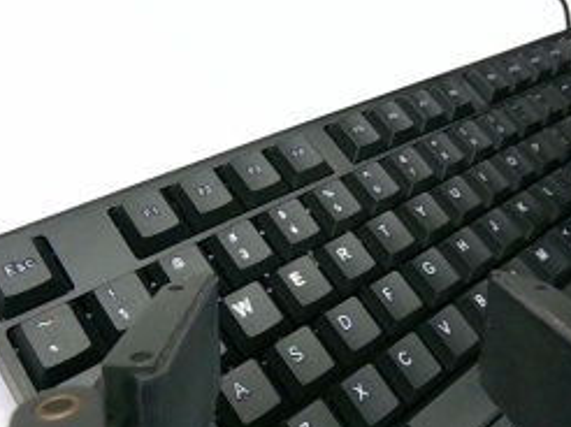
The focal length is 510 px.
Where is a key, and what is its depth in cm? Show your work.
Position in the image: (19, 270)
Edges: (4, 244), (37, 305)
Apparent size = √((37 − 4)² + (305 − 244)²) = 69 px
Physical size ≈ 1.9 cm
Depth = focal length × physical size ÷ apparent size = 510 × 1.9 ÷ 69 = 14.0 cm
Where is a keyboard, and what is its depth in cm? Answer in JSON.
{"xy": [349, 221], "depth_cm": 17.0}
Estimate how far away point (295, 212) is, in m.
0.163
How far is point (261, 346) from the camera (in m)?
0.143
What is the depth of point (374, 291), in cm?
15.8
